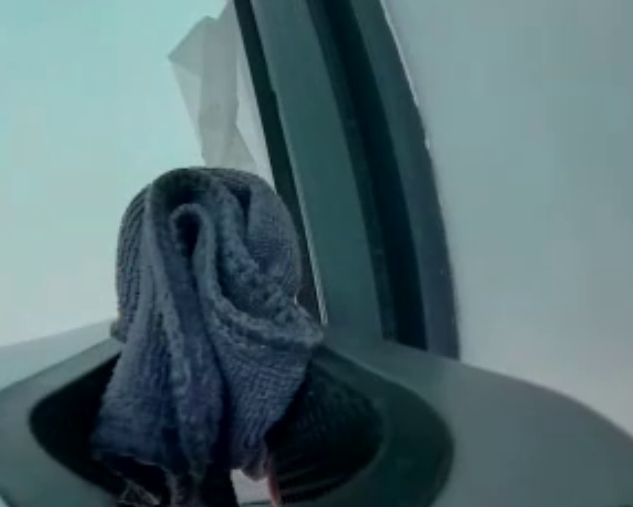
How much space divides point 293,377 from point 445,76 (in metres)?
0.133

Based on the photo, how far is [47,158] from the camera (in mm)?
279

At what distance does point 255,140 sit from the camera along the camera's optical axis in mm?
269

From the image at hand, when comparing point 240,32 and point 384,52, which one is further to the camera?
point 240,32

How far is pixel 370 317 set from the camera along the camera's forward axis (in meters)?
0.196

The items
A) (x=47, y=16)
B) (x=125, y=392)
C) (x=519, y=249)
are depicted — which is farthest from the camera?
(x=47, y=16)

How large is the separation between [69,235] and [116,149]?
0.119 m

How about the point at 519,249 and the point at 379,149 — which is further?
the point at 379,149

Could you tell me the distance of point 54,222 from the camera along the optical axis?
1.003 feet

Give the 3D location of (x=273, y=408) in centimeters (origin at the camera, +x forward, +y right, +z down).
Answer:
(9.0, -1.0, 4.1)

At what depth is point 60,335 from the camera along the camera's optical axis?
35.2 centimetres

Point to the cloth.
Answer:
(206, 288)

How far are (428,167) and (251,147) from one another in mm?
164

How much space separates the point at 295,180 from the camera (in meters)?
0.174

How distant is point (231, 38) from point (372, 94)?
17.1cm

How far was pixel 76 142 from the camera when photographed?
0.923 feet

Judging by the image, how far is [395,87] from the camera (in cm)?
14.8

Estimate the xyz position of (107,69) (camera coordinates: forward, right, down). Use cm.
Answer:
(26.2, -21.2, -18.4)
